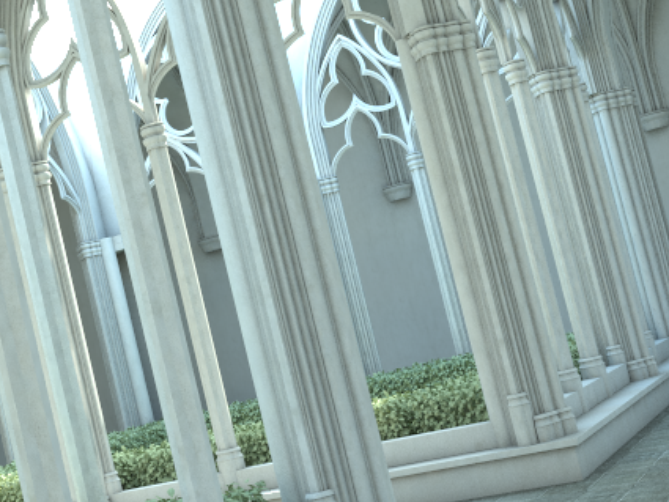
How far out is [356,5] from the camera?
2186cm

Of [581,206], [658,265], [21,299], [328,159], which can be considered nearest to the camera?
[21,299]

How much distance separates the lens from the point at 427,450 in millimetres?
12715

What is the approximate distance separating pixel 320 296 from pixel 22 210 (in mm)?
2111

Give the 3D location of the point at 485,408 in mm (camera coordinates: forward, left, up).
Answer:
(13099, -1370, -1447)

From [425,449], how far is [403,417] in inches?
27.9

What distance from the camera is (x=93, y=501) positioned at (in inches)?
342

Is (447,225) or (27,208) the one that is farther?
(447,225)

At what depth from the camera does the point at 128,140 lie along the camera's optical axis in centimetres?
668

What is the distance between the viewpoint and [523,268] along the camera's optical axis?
12.4m

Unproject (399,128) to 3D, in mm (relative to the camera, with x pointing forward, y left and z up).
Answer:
(26049, -1161, 2254)

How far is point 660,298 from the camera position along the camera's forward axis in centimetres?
1980

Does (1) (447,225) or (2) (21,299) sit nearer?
(2) (21,299)

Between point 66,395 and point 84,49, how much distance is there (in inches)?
110

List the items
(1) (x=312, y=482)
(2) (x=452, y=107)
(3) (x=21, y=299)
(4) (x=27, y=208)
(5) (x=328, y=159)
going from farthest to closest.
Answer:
1. (5) (x=328, y=159)
2. (2) (x=452, y=107)
3. (4) (x=27, y=208)
4. (1) (x=312, y=482)
5. (3) (x=21, y=299)

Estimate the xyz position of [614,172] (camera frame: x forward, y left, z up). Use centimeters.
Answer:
(1991, -382, 108)

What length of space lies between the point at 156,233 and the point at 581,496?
5.54 metres

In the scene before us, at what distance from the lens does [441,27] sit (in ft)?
40.7

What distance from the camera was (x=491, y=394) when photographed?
12.5 metres

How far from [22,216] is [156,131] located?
16.1 ft

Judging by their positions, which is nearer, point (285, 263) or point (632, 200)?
point (285, 263)

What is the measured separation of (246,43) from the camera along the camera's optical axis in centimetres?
812

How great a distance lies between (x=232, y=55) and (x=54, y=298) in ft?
6.58
